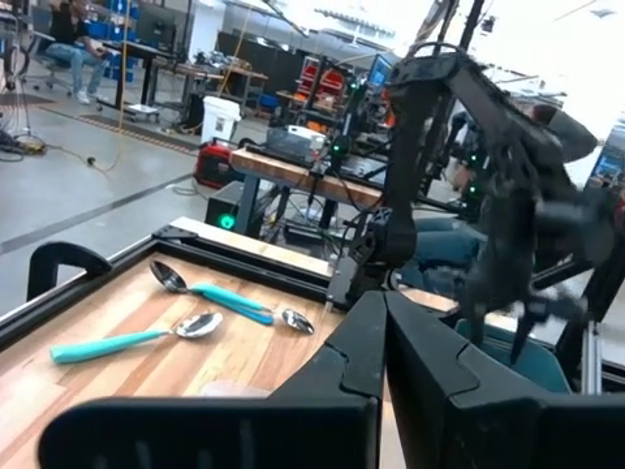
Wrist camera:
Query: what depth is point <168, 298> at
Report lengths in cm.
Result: Roughly 61.6 centimetres.
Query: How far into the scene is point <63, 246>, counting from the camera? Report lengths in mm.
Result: Roughly 588 millimetres.
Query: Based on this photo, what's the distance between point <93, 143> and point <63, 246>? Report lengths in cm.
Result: Roughly 433.2 centimetres.
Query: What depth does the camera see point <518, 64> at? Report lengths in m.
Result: Roughly 4.613 metres.
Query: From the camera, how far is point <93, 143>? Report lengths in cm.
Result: Roughly 439.2 centimetres.
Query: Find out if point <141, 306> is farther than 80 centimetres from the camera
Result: No.
